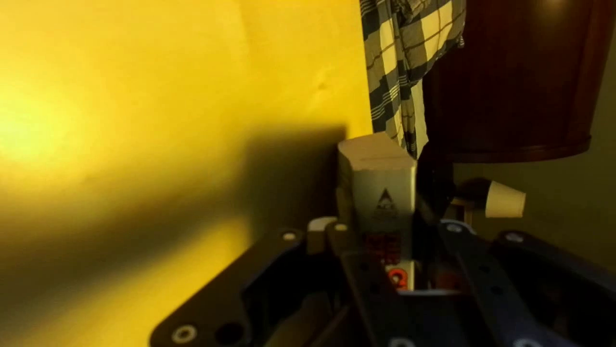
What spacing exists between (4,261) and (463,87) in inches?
59.58

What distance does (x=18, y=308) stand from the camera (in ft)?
0.34

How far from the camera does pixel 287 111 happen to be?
187 mm

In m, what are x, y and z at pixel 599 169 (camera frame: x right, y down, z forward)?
(1.334, -0.025, 1.638)

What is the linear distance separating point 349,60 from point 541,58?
131.4 cm

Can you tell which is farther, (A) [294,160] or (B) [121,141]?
(A) [294,160]

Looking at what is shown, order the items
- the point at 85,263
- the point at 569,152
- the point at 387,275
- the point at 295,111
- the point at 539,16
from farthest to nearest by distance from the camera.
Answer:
1. the point at 569,152
2. the point at 539,16
3. the point at 295,111
4. the point at 85,263
5. the point at 387,275

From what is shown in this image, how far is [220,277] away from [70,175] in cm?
5.7

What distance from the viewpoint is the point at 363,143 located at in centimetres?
19.0

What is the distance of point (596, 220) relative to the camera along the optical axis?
1741mm

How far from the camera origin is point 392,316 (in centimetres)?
7.6

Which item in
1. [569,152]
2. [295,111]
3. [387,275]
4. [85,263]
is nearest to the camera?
[387,275]

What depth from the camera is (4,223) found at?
0.10 meters

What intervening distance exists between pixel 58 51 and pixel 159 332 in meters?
0.08

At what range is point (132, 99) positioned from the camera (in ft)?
0.39

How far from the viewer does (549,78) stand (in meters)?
1.26

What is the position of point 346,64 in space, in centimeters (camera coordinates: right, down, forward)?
(2.3, -7.1, 22.9)

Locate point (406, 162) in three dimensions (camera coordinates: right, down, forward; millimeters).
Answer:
(42, -5, 155)

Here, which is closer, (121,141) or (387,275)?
(387,275)

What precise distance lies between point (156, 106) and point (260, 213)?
7.7cm

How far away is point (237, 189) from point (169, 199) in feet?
0.12

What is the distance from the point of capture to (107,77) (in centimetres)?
11.2

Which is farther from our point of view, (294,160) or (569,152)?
(569,152)
